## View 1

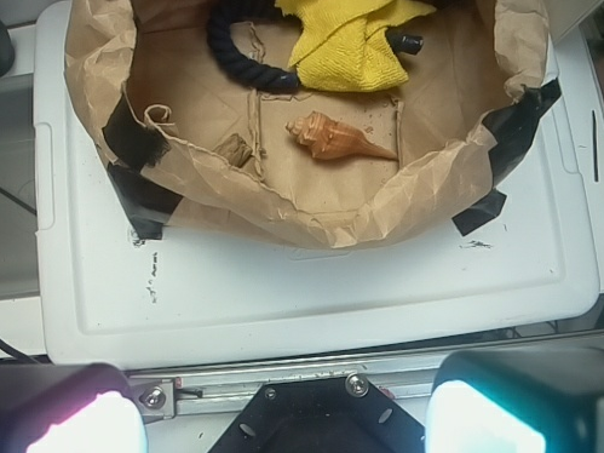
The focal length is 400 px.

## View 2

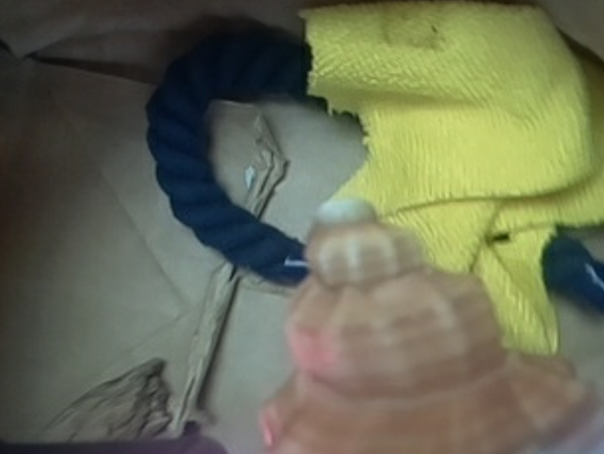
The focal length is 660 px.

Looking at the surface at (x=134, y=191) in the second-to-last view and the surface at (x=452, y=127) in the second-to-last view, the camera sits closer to the surface at (x=134, y=191) in the second-to-last view.
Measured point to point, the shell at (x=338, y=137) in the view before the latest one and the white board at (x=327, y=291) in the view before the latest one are 0.10 m apart.
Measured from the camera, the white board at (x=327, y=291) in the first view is 0.28 m away.
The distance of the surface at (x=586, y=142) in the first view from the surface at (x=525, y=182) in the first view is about 0.06 m.
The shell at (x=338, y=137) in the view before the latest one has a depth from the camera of 0.27 m.
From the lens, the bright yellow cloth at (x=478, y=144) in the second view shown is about 0.17 m away.
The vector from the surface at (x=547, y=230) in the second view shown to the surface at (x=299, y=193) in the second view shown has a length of 0.08 m.
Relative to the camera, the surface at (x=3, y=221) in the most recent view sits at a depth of 0.24 m.
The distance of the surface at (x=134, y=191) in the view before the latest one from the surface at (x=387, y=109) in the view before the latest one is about 0.19 m.
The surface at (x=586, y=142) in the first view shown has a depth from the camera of 0.30 m.
